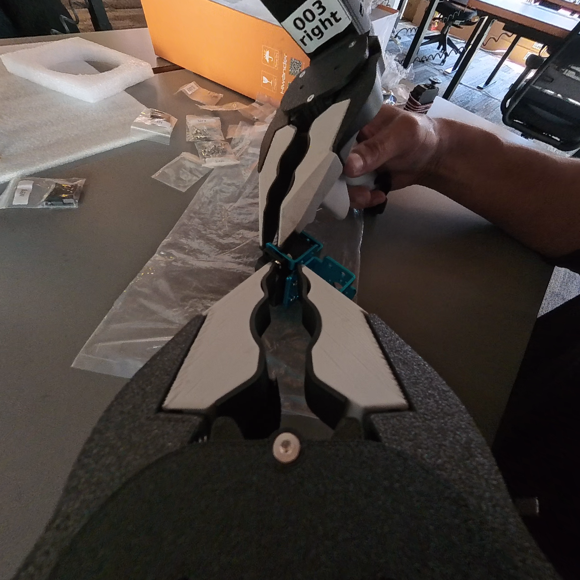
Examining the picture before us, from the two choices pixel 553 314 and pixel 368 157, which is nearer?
pixel 368 157

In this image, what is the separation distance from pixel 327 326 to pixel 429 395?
0.037 m

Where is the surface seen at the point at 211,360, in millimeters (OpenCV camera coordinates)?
(-25, 22, 76)

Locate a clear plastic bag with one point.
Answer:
(194,276)

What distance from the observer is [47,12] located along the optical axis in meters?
0.839

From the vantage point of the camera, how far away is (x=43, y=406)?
14.2 centimetres

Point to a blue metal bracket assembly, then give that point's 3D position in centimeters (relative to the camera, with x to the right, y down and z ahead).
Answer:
[332,273], at (2.8, -1.1, 16.0)

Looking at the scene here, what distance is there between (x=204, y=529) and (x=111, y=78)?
0.456 m

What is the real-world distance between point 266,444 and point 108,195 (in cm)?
27.5

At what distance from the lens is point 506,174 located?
0.805ft

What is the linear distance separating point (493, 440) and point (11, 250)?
38.3 centimetres

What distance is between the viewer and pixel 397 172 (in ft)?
0.778

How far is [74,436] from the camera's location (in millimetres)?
137

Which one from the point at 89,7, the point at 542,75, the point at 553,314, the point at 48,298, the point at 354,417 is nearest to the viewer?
the point at 354,417

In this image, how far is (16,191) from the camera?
0.212 meters

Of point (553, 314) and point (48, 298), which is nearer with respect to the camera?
point (48, 298)

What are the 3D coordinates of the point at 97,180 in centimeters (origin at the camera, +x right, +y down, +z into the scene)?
(-18.9, -10.7, 23.9)

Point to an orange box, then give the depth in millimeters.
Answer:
(219, 40), 332 millimeters

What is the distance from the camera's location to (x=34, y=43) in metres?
0.361

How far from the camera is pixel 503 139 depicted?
0.797ft
